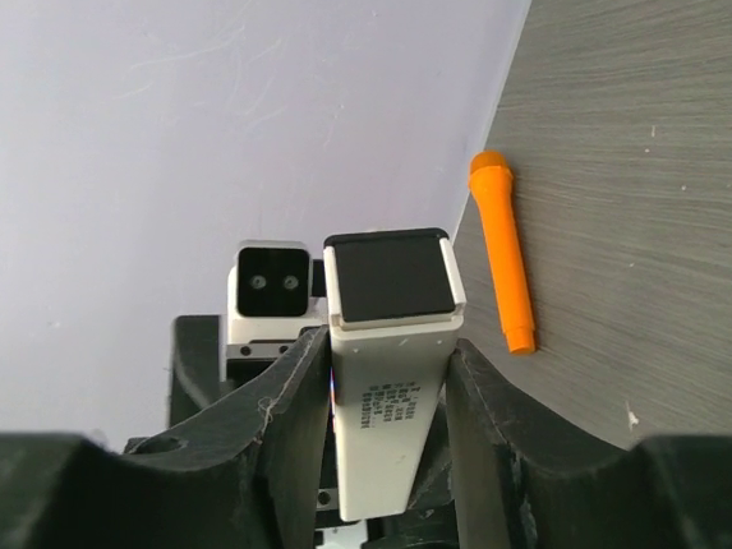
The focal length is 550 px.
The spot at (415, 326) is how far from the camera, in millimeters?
Close to 117 mm.

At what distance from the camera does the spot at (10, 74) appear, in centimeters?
Looks like 55.7 cm.

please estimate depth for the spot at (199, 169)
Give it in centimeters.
The camera is 64.0 cm from the spot at (199, 169).

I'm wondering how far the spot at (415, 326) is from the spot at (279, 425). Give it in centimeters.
Around 4.2 cm.

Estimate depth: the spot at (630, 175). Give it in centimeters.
Roughly 47.7 cm from the viewpoint.

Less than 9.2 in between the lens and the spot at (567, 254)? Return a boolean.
False

